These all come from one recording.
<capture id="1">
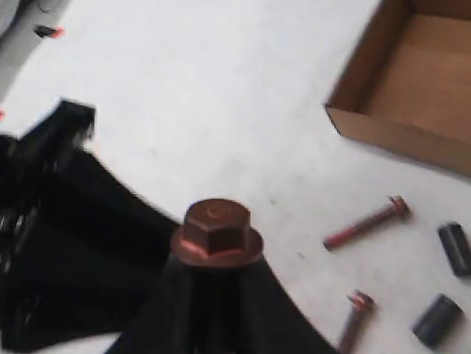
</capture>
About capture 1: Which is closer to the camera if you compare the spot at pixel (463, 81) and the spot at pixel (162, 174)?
The spot at pixel (463, 81).

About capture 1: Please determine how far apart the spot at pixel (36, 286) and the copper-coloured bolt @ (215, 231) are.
About 6 in.

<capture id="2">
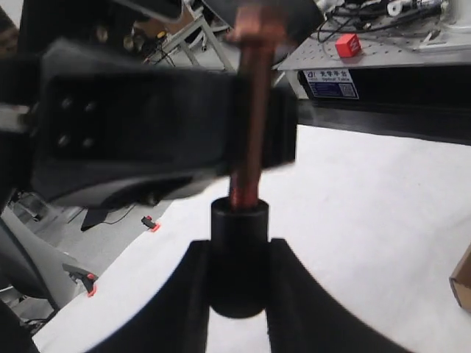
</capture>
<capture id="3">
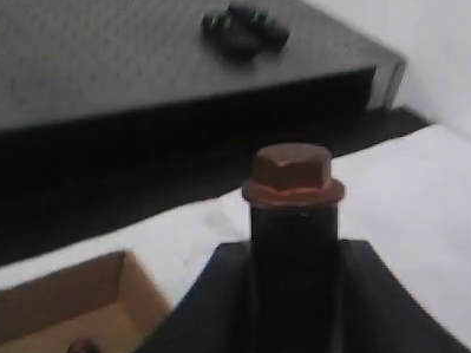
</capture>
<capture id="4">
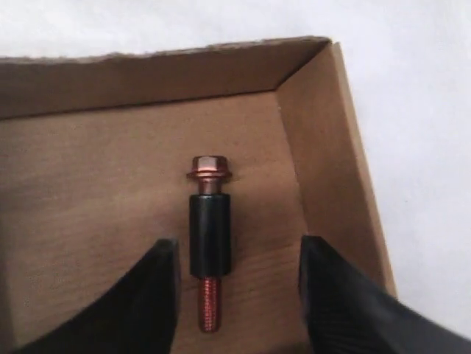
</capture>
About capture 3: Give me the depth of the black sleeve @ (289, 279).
About 4 in.

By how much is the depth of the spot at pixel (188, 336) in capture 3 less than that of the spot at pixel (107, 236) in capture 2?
89 in.

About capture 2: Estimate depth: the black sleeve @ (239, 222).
About 4 in.

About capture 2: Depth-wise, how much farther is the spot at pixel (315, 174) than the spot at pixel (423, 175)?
About 4 in.

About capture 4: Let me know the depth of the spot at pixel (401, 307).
About 3 in.

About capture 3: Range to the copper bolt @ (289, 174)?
About 4 in.

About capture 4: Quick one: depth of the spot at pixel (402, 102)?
About 8 in.

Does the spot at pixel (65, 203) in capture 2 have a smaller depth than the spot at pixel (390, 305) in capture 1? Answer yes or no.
Yes.

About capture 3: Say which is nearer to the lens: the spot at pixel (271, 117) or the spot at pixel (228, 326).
The spot at pixel (228, 326).

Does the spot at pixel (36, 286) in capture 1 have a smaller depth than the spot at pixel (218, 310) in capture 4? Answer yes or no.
No.

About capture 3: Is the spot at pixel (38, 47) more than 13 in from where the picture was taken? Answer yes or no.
Yes.

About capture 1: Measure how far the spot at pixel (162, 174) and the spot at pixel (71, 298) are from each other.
About 14 in.

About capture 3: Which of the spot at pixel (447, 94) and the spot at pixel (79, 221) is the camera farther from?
The spot at pixel (447, 94).

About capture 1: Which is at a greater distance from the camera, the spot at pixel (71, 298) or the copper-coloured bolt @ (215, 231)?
The spot at pixel (71, 298).

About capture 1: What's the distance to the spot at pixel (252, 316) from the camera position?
About 3 in.

